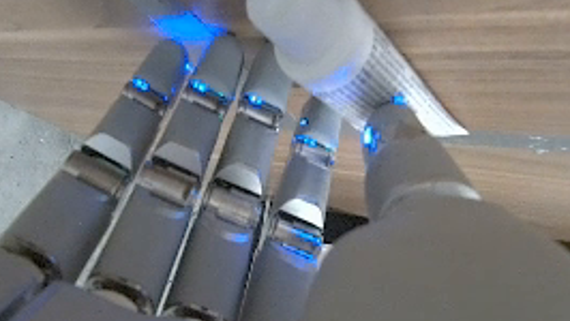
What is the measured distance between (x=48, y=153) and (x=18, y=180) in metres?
0.033

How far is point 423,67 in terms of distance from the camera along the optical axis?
0.159 m

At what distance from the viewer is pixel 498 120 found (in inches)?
7.32

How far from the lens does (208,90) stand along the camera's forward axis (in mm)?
135

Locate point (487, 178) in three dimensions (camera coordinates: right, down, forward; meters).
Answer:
(0.108, 0.010, 0.261)

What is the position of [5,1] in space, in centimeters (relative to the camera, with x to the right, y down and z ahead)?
(-10.5, -5.4, 17.7)

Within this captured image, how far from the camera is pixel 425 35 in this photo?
140 mm

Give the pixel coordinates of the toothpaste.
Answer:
(322, 31)

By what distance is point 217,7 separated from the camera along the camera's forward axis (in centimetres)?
14.7

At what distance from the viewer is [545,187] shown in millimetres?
255

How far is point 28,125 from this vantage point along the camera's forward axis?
14.38 inches

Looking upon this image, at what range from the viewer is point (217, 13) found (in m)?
0.150
